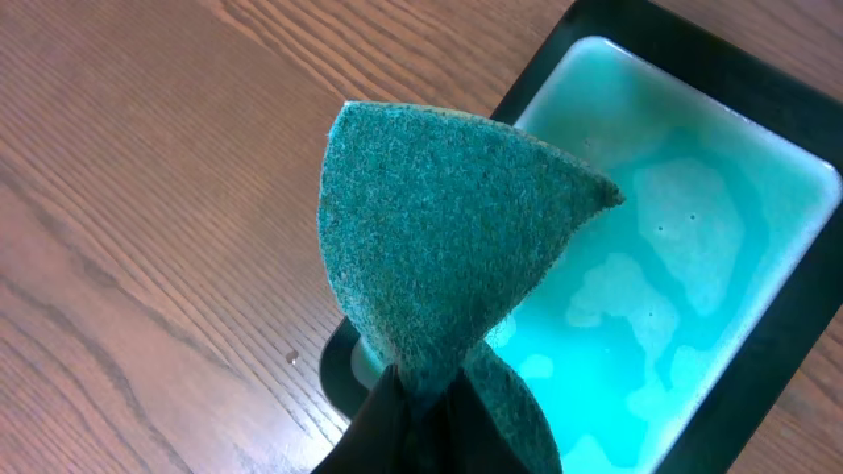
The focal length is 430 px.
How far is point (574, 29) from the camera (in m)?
0.255
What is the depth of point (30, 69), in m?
0.319
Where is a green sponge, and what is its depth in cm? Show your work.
Position in the image: (457, 202)
Opposite edges: (417, 407), (487, 120)
Size in the image = √((487 - 417)² + (407 - 120)²) = 295 px
True size ≈ 5.9 cm
Distance = focal length × true size / size in the image = 430 × 5.9 / 295 = 8.6 cm
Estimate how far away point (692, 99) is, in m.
0.248
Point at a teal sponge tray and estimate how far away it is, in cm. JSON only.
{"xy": [653, 344], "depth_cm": 23.8}
